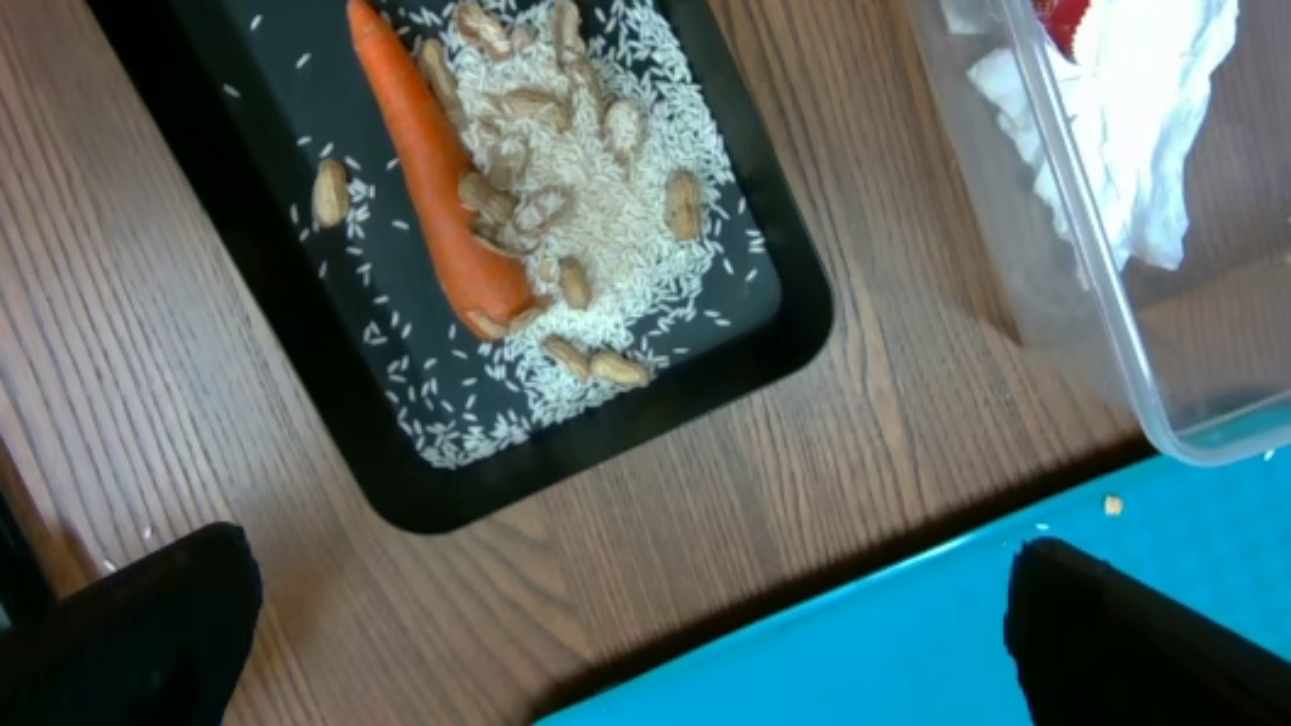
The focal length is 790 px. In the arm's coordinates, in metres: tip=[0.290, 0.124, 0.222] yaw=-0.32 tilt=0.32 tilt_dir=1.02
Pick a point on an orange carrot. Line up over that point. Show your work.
Orange carrot: pixel (483, 278)
Spot straight below the gripper: (592, 293)
Gap right in the image ~ -0.042 m
Gap up in the image ~ 0.006 m
Image right, in the arm's axes = (cos(yaw), sin(yaw)) = (cos(-0.32), sin(-0.32)) = (0.949, -0.315)
Image up, in the arm's axes = (-sin(yaw), cos(yaw)) = (0.315, 0.949)
Move = gap right * image right + gap up * image up = -0.042 * (0.949, -0.315) + 0.006 * (0.315, 0.949) = (-0.038, 0.019) m
Goal = tip + move = (0.290, 0.124) + (-0.038, 0.019) = (0.252, 0.143) m
Length of the move = sqrt((-0.038)**2 + 0.019**2) = 0.042 m
Lined up already (within 0.02 m)? 0.042 >= 0.02, so no
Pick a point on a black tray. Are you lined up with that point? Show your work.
Black tray: pixel (186, 47)
Spot straight below the gripper: (592, 293)
Gap right in the image ~ -0.156 m
Gap up in the image ~ 0.094 m
Image right, in the arm's axes = (cos(yaw), sin(yaw)) = (cos(-0.32), sin(-0.32)) = (0.949, -0.315)
Image up, in the arm's axes = (-sin(yaw), cos(yaw)) = (0.315, 0.949)
Move = gap right * image right + gap up * image up = -0.156 * (0.949, -0.315) + 0.094 * (0.315, 0.949) = (-0.118, 0.138) m
Goal = tip + move = (0.290, 0.124) + (-0.118, 0.138) = (0.172, 0.262) m
Length of the move = sqrt((-0.118)**2 + 0.138**2) = 0.182 m
Lined up (within 0.02 m)? 0.182 >= 0.02, so no
